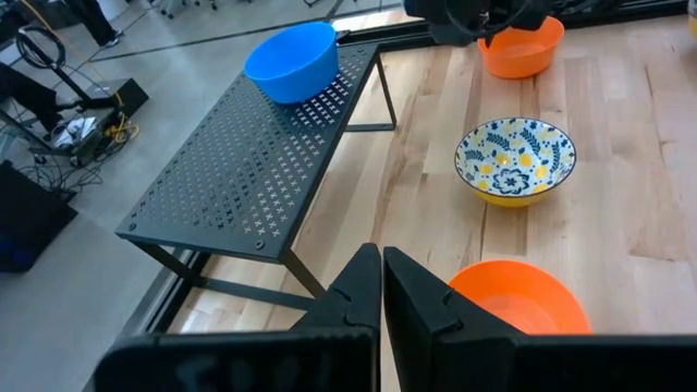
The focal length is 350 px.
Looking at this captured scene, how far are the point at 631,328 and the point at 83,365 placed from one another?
2063 millimetres

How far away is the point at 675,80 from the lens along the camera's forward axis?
0.444m

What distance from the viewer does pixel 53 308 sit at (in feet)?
6.221

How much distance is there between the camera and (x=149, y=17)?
467.5 cm

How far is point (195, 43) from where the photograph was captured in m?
3.775

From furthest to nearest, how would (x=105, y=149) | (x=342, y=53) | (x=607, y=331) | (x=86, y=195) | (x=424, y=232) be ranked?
1. (x=105, y=149)
2. (x=86, y=195)
3. (x=342, y=53)
4. (x=424, y=232)
5. (x=607, y=331)

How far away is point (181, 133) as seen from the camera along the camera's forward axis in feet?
8.808

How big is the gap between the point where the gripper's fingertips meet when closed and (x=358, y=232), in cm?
34.1

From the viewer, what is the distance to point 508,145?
1.401 feet

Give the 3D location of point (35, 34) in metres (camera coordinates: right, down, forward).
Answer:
(-2.373, -1.231, 2.618)

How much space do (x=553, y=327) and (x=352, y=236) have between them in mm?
235

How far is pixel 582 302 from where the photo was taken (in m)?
0.321

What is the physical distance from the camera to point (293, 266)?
0.312m

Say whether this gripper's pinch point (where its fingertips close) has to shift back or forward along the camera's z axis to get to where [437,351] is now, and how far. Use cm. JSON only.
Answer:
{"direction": "back", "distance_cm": 5.1}

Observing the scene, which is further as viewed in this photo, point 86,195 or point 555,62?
point 86,195

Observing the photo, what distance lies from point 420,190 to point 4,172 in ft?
8.894

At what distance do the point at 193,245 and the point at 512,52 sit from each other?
54.2cm

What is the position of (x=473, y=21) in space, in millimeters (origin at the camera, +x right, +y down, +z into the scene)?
(135, -198, 390)

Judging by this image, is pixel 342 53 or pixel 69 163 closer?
pixel 342 53

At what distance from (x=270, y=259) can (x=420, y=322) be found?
0.806 feet

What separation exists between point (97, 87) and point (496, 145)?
3894 millimetres

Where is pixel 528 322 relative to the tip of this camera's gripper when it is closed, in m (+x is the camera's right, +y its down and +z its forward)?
(0.150, 0.094, 0.208)

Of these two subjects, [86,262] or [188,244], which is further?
[86,262]

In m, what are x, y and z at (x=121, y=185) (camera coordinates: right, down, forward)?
(-1.640, -0.092, 2.486)

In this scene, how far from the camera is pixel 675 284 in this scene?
307mm

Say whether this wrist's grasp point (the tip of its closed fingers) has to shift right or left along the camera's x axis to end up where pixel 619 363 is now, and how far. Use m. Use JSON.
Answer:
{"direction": "right", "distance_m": 0.018}

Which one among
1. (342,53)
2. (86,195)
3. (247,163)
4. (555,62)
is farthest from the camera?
(86,195)
